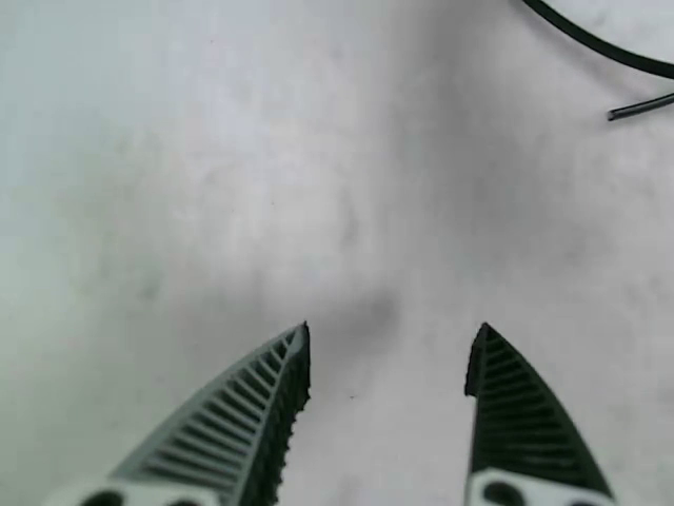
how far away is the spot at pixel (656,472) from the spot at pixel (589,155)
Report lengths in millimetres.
Around 98 millimetres.

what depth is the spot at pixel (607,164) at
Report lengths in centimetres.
Around 15.5 centimetres.

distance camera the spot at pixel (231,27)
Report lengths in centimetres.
18.9 centimetres.

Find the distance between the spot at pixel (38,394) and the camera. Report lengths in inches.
6.8 inches or so.

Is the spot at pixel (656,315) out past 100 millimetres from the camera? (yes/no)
Yes

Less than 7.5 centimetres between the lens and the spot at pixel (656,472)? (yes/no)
No

